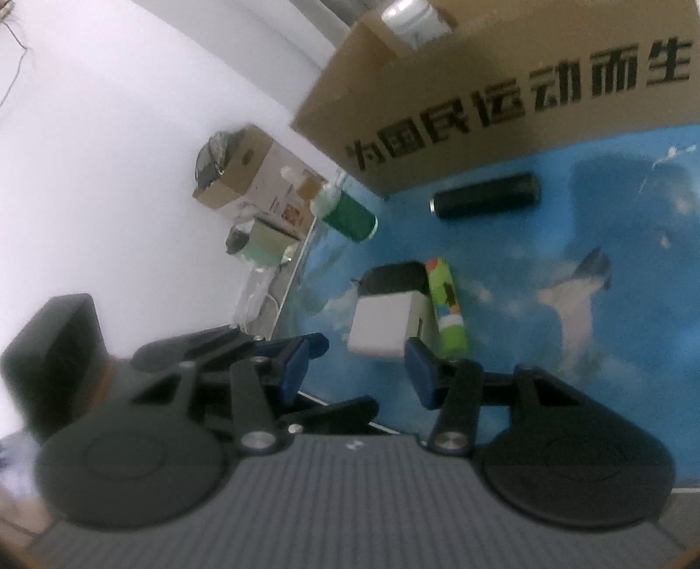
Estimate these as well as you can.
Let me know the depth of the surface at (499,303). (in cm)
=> 18.7 centimeters or so.
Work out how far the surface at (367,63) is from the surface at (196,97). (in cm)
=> Close to 123.2 centimeters.
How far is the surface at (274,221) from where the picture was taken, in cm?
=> I'd estimate 142.2 centimeters.
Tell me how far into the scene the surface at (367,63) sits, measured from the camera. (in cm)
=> About 32.2 centimeters from the camera.
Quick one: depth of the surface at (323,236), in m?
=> 0.371 meters or so.
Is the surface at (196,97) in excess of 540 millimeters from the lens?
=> yes
